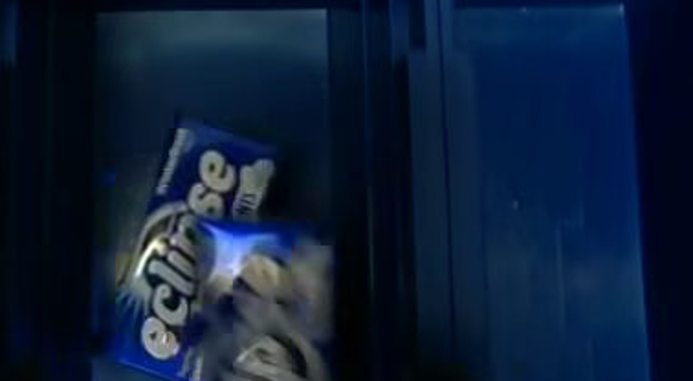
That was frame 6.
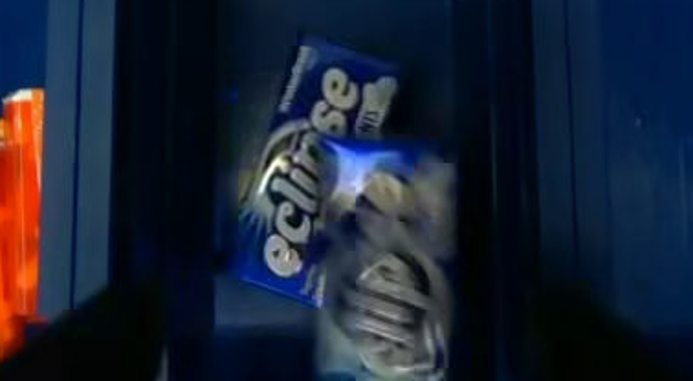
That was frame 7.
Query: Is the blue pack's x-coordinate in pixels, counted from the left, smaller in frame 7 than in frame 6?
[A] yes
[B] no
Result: B
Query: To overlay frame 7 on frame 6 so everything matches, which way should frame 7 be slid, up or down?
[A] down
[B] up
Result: A
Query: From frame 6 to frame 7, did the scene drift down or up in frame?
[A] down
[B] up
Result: B
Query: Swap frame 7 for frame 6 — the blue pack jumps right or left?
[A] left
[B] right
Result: A
